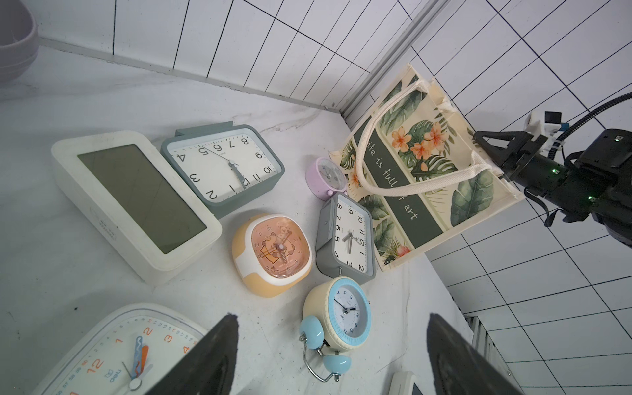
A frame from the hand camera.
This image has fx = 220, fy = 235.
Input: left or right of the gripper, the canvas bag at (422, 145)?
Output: Right
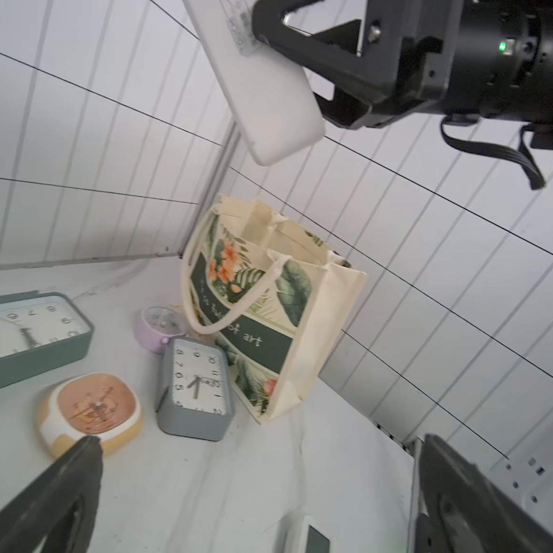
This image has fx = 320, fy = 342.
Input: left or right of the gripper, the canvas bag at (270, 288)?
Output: Right
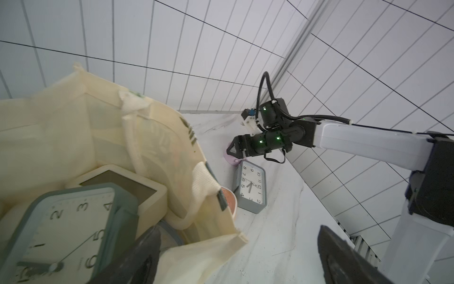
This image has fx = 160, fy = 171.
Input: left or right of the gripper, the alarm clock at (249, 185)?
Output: Right
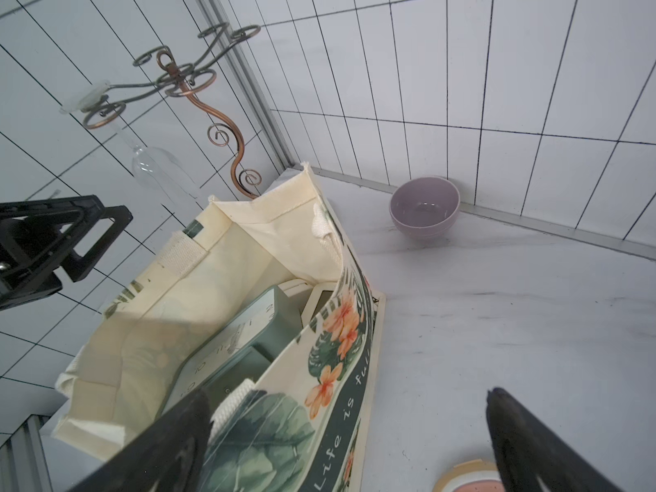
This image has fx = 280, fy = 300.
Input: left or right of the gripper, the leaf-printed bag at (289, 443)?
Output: Left
